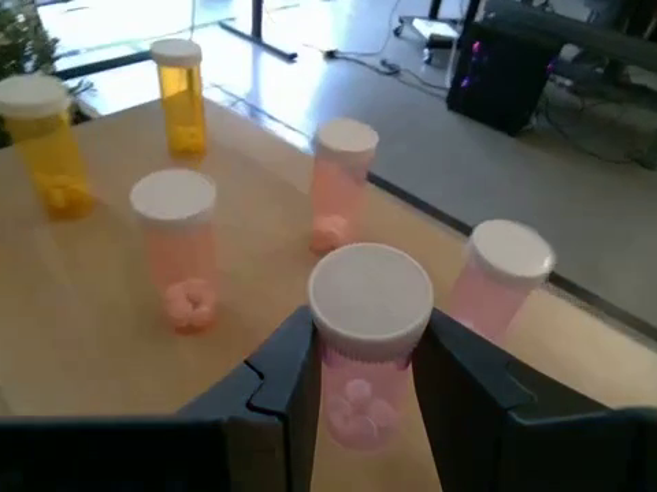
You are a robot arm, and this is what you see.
<question>Tell me the width of the white cap at 368,286 in the real world. Report lengths in centimeters. Leave out the unit.</question>
<answer>2.5</answer>
<question>How far back from the lens is the light pink bottle at 512,258? Report lengths in centimeters. Leave out the unit.</question>
<answer>13.8</answer>
<question>Along the viewing direction, how far away is the white cap at 368,286? Report lengths in centimeters. Leave out the unit.</question>
<answer>9.1</answer>
